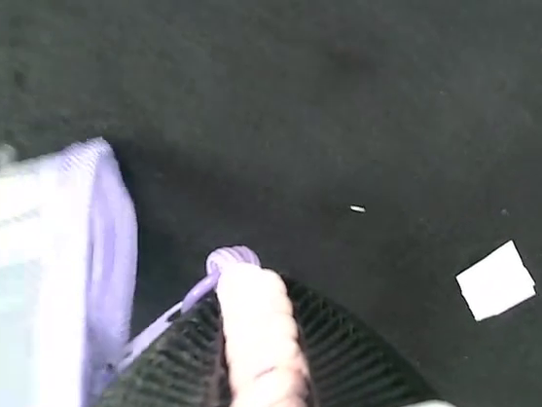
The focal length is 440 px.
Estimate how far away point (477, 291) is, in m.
0.161
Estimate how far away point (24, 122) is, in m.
0.137
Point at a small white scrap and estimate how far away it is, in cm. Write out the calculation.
Position in the image: (497, 282)
Edge pixels: (465, 298), (525, 267)
Size in the image = √((525 − 465)² + (298 − 267)²) = 68 px
Physical size ≈ 2.3 cm
Depth = focal length × physical size ÷ size in the image = 440 × 2.3 ÷ 68 = 14.9 cm
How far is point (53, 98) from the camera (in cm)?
13.5
